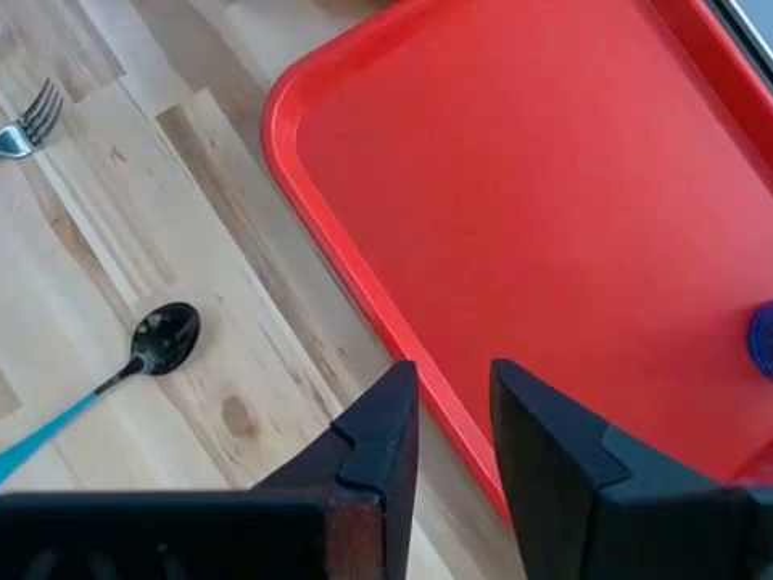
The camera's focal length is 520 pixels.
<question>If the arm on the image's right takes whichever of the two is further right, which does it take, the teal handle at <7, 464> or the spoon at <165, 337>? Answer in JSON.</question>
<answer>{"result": "the spoon"}</answer>
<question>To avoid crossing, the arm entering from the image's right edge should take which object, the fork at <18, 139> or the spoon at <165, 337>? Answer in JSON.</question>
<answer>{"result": "the spoon"}</answer>
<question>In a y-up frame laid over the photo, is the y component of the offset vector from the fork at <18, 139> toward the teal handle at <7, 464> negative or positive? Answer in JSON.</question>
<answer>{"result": "negative"}</answer>
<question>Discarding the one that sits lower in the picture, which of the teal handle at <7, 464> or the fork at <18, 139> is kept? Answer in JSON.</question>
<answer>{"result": "the fork"}</answer>
